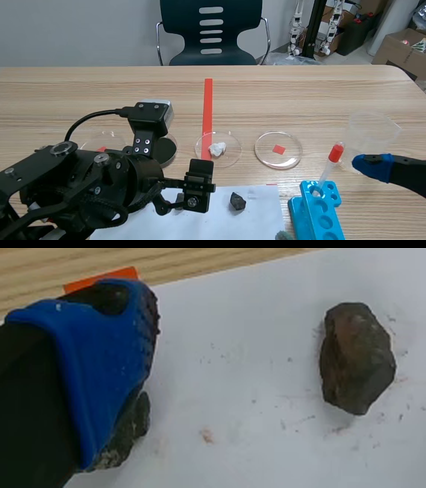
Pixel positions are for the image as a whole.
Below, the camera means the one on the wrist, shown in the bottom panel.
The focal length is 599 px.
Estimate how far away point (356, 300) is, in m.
0.169
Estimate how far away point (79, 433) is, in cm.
9.8
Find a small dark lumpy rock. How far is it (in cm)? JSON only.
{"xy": [358, 358], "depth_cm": 15.0}
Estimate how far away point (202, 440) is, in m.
0.164
